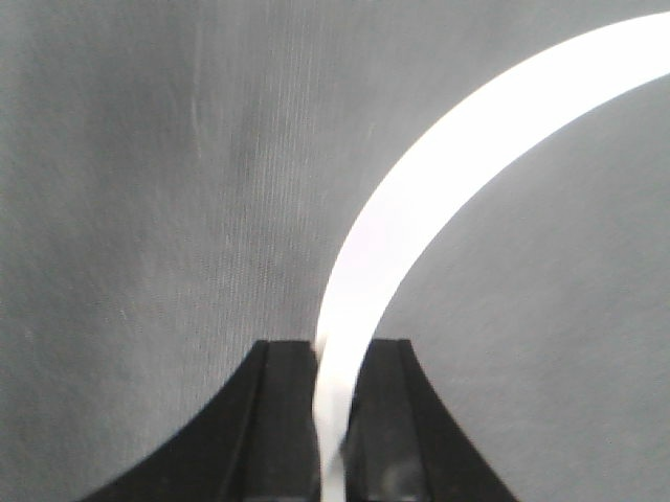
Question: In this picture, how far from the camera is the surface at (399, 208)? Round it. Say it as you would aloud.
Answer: ten centimetres

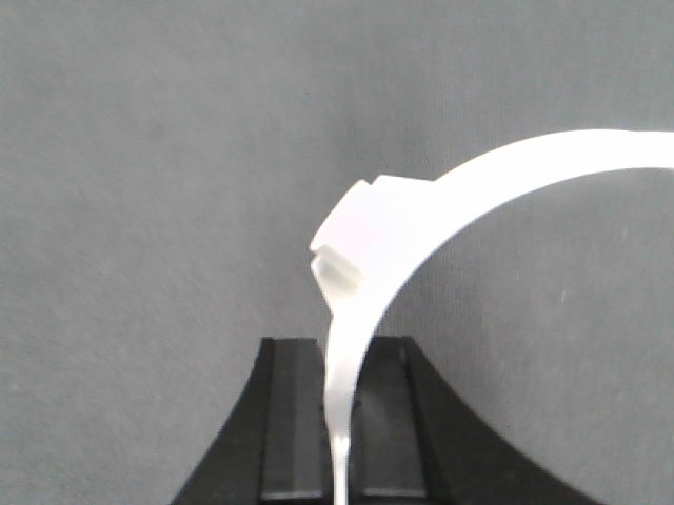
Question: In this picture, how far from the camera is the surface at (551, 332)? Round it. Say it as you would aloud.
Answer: thirty-one centimetres

